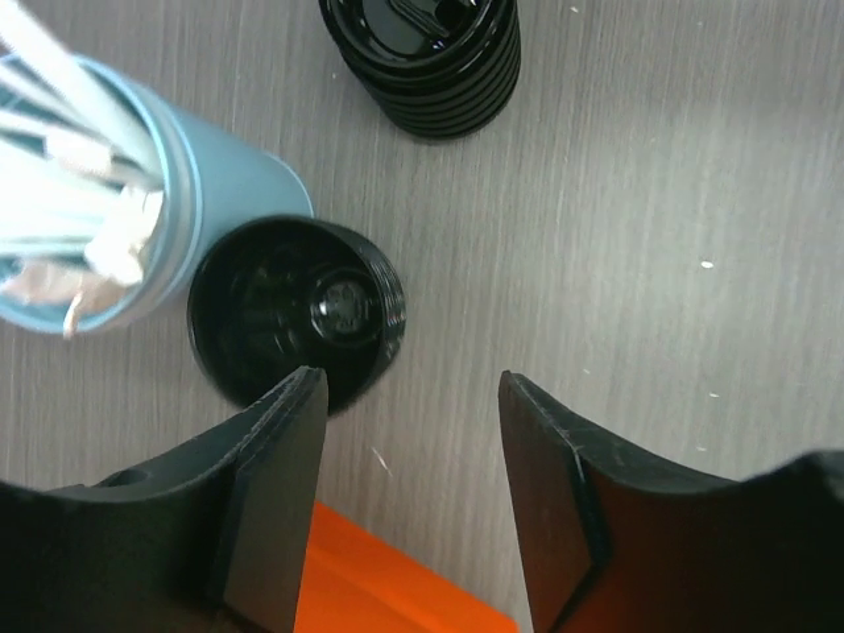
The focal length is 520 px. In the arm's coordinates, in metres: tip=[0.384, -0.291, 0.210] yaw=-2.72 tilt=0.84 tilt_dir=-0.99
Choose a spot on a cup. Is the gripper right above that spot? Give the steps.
Cup: at (294, 313)
Going straight down, the gripper lands at: (463, 333)
Gap right in the picture ≈ -0.087 m
Gap up in the picture ≈ 0.015 m
Picture right, in the arm's axes = (cos(yaw), sin(yaw)) = (cos(-2.72), sin(-2.72)) = (-0.912, -0.409)
Picture up, in the arm's axes = (-sin(yaw), cos(yaw)) = (0.409, -0.912)
Move = gap right × picture right + gap up × picture up = -0.087 × (-0.912, -0.409) + 0.015 × (0.409, -0.912) = (0.085, 0.022) m
Target = tip + move = (0.384, -0.291) + (0.085, 0.022) = (0.469, -0.269) m
Length of the move = √(0.085² + 0.022²) = 0.088 m
Lined up (within 0.02 m)? 0.088 ≥ 0.02, so no
